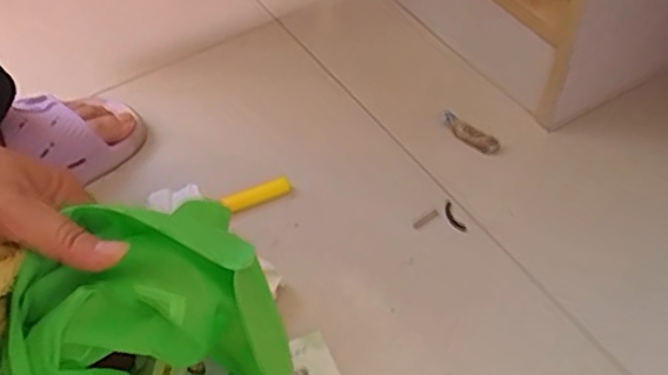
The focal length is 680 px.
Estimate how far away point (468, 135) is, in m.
0.587
